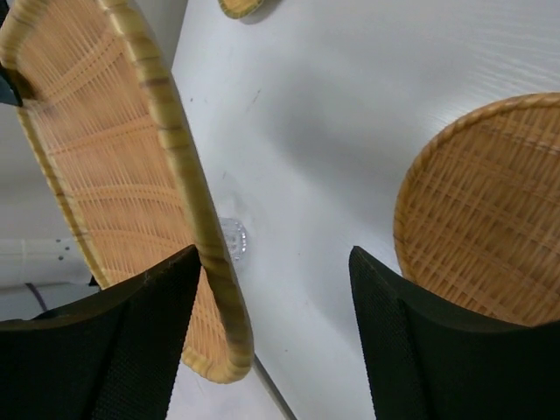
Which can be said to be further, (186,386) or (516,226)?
(186,386)

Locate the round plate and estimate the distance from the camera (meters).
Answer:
(490,210), 0.243 meters

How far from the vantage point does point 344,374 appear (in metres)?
0.35

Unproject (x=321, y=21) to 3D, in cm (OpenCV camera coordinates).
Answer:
(3.8, -21.0, 38.5)

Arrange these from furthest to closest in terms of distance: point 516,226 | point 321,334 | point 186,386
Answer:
point 186,386, point 321,334, point 516,226

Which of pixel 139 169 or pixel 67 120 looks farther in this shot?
pixel 67 120

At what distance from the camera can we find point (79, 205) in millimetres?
236

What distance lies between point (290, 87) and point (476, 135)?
0.795 feet

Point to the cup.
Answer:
(233, 238)

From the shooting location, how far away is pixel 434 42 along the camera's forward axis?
11.27 inches

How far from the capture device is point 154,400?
98mm

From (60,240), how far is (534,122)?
2.003 ft

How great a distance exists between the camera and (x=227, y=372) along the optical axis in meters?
0.16

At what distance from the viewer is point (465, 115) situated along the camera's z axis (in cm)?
24.5

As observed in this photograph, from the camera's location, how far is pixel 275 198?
1.445 feet

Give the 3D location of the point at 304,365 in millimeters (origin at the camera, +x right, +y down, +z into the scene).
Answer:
(19, 182, 395)

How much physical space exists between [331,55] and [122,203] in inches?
11.00

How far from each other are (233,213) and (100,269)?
0.27 meters

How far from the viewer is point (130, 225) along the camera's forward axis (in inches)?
7.97
